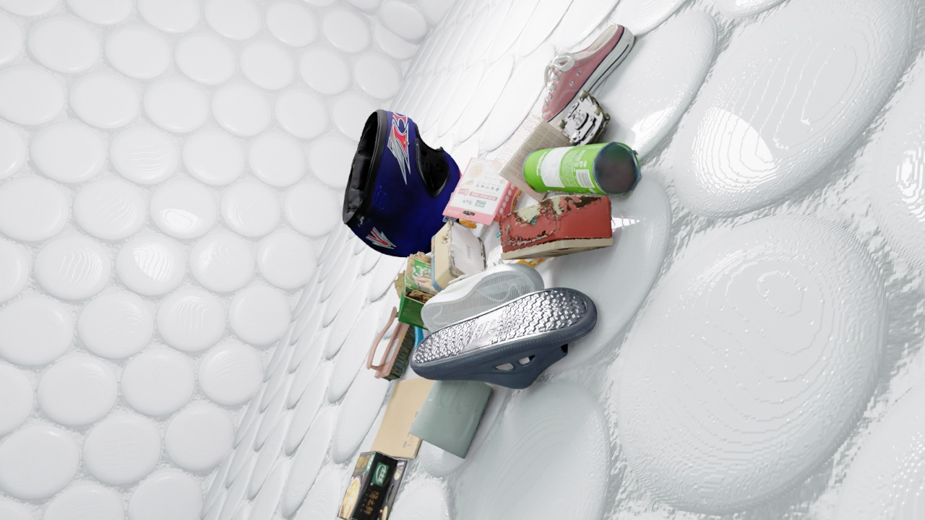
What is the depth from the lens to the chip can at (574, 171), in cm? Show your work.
Edges: (523, 168), (640, 168)
Real size across the view ≈ 16.6 cm
Size in the image = 640 - 523 = 117 px
Focal length ≈ 660 px
Depth = focal length * real size / size in the image = 660 * 16.6 / 117 = 93.6 cm
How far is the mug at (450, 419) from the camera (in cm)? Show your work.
Edges: (476, 381), (445, 451)
Real size across the view ≈ 10.7 cm
Size in the image = sqrt((476 - 445)^2 + (451 - 381)^2) = 77 px
Depth = focal length * real size / size in the image = 660 * 10.7 / 77 = 91.7 cm
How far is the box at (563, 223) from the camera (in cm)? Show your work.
Edges: (499, 229), (611, 222)
Real size across the view ≈ 14.8 cm
Size in the image = sqrt((611 - 499)^2 + (229 - 222)^2) = 112 px
Depth = focal length * real size / size in the image = 660 * 14.8 / 112 = 87.2 cm
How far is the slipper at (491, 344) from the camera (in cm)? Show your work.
Edges: (418, 376), (595, 305)
Real size across the view ≈ 24.3 cm
Size in the image = sqrt((595 - 418)^2 + (376 - 305)^2) = 191 px
Depth = focal length * real size / size in the image = 660 * 24.3 / 191 = 84.0 cm
